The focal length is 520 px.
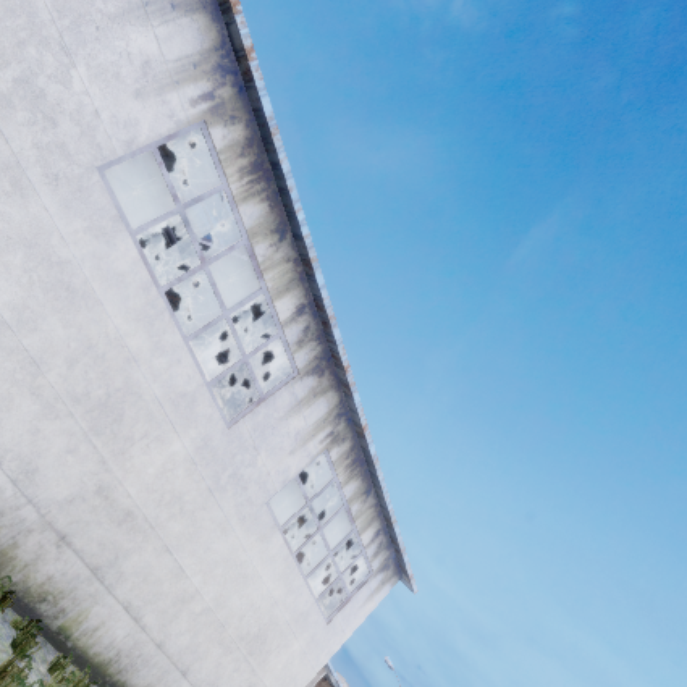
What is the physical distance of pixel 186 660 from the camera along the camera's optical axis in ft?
37.7

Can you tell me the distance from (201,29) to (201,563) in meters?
10.4

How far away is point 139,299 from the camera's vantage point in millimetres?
8685

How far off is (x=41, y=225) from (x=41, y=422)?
3.15 metres

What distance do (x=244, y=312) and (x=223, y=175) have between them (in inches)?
268

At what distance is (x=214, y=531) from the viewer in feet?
36.5

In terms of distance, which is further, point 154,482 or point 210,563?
point 210,563

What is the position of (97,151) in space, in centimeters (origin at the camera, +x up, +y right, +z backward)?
(293, -380, -767)

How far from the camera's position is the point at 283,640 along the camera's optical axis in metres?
13.8

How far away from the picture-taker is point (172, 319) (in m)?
9.20

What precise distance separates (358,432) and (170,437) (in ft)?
17.6

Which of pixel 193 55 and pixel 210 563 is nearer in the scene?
pixel 193 55

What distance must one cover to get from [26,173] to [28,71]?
1.33 metres

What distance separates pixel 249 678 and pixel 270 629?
1387mm

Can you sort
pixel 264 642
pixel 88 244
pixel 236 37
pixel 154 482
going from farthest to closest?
pixel 264 642 > pixel 154 482 > pixel 236 37 > pixel 88 244

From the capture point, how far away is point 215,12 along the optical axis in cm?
845

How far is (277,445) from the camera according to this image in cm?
1181

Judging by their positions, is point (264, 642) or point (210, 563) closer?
point (210, 563)

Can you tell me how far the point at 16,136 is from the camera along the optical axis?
689 cm

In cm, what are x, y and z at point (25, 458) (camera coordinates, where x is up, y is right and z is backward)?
(-188, -523, -795)

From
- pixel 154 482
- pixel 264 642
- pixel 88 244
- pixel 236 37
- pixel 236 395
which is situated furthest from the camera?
pixel 236 395

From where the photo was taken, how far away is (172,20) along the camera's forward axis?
26.2 feet

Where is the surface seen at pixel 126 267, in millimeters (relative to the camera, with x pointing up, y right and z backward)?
(1261, -3670, -8392)
